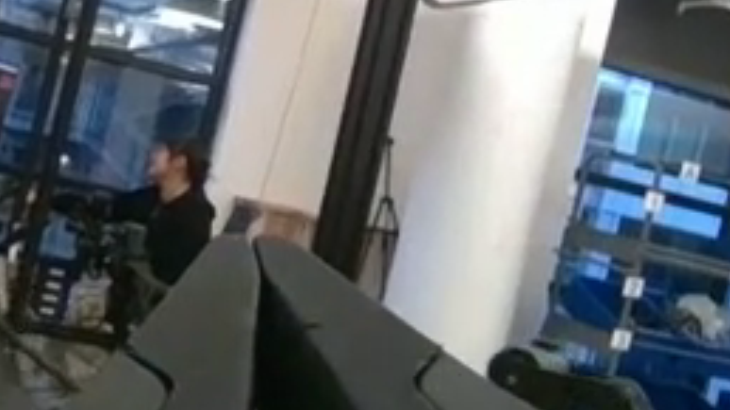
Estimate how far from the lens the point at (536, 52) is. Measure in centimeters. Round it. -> It's 353 centimeters away.
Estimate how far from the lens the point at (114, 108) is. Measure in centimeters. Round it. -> It's 366 centimeters away.
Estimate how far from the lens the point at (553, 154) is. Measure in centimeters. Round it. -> It's 365 centimeters away.
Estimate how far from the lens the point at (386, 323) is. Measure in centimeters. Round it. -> It's 8 centimeters away.
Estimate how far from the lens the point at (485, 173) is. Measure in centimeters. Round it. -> It's 356 centimeters away.
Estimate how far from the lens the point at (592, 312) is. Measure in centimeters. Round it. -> It's 431 centimeters away.
